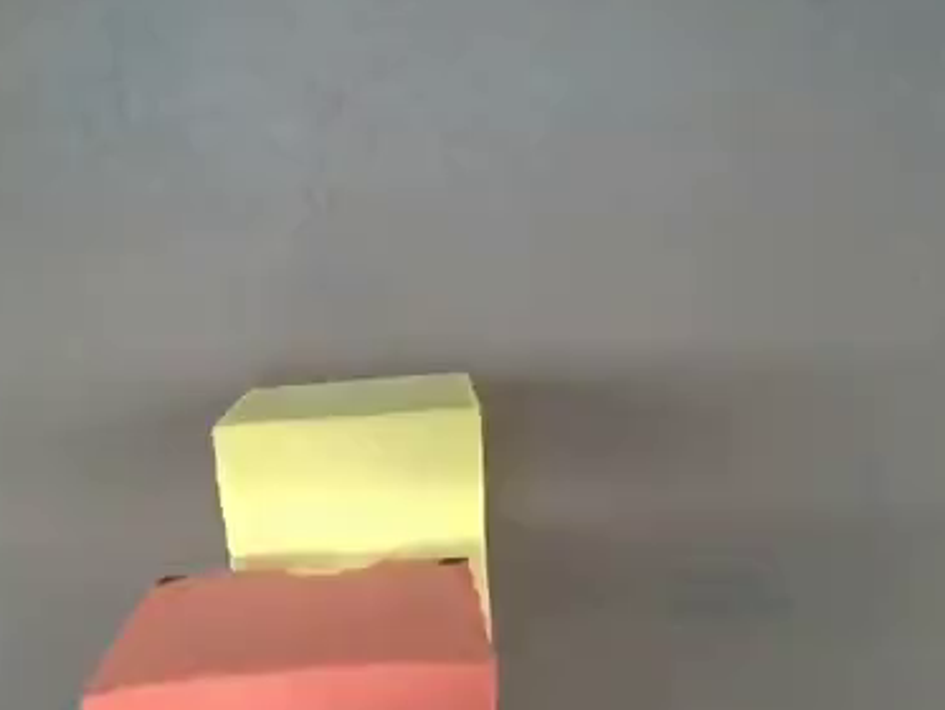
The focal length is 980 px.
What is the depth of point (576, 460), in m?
0.282
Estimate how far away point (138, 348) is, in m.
0.278
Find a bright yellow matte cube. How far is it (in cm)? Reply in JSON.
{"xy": [343, 475], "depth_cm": 22.2}
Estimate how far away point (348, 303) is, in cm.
27.4
